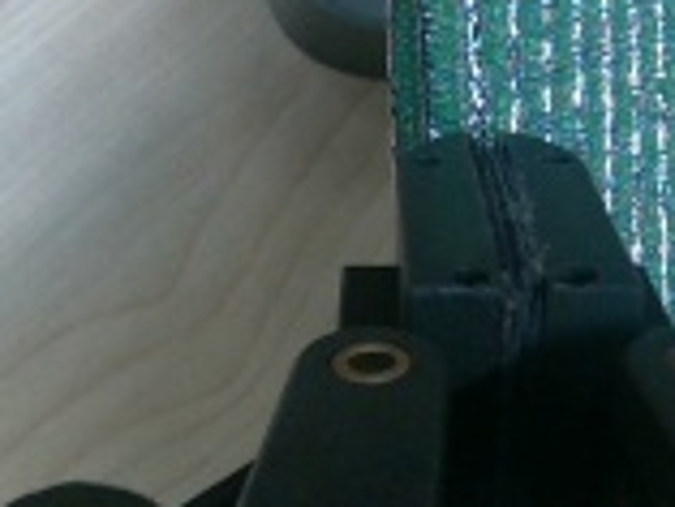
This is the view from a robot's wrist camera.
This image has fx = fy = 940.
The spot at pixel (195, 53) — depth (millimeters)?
226 mm

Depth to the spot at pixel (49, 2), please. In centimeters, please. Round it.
22 cm

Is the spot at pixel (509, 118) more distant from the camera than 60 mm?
yes

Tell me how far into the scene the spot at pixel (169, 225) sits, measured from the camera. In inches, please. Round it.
9 in

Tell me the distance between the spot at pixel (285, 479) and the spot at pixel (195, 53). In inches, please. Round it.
7 in

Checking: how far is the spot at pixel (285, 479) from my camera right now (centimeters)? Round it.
6 cm

